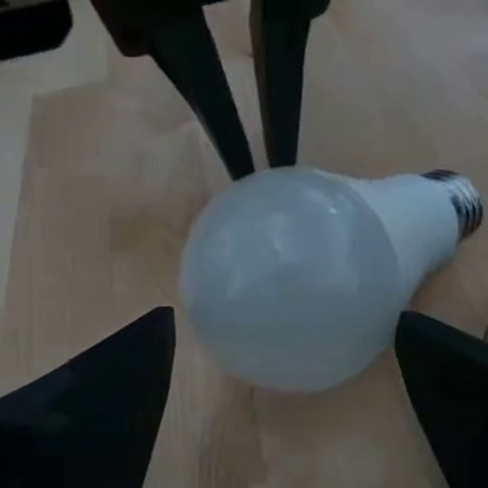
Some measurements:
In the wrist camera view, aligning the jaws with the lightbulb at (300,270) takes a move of 3 millimetres to the right and 16 millimetres up.
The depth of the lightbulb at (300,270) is 98 millimetres.
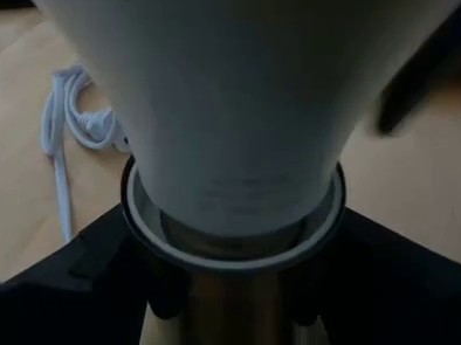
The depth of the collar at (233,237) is 68 millimetres.
